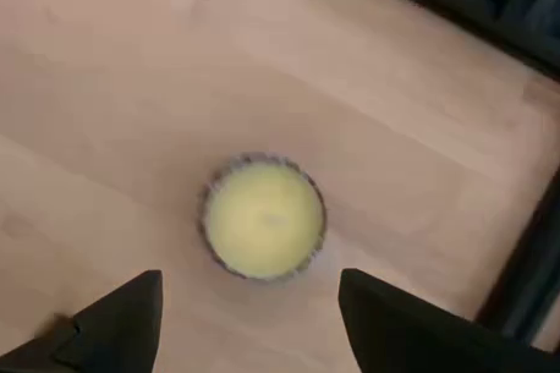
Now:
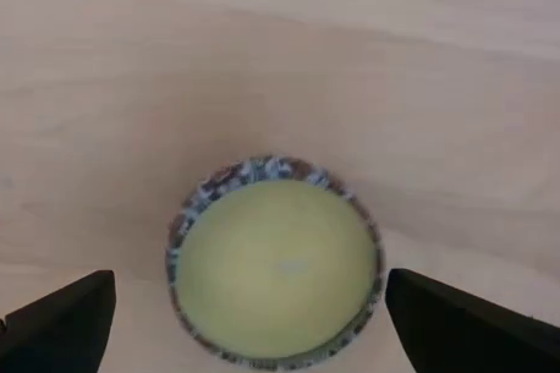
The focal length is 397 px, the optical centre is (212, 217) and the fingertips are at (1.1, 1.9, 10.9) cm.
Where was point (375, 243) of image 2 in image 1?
[324, 218]
